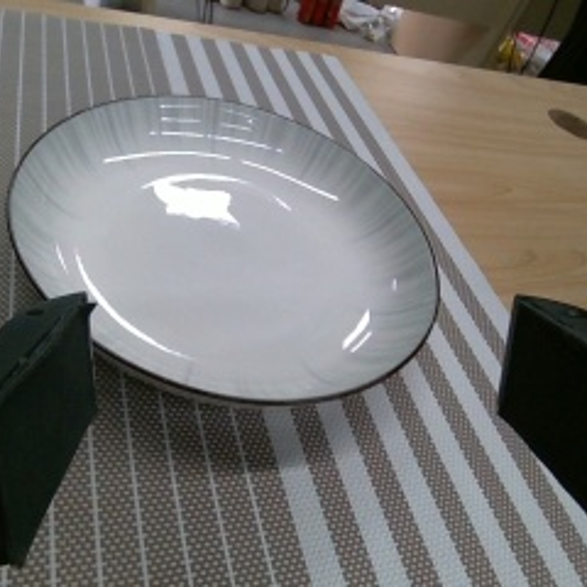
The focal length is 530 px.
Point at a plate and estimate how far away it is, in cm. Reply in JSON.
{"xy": [196, 211], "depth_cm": 25.6}
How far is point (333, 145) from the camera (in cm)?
27.8
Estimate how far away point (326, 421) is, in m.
0.20
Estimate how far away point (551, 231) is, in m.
0.34
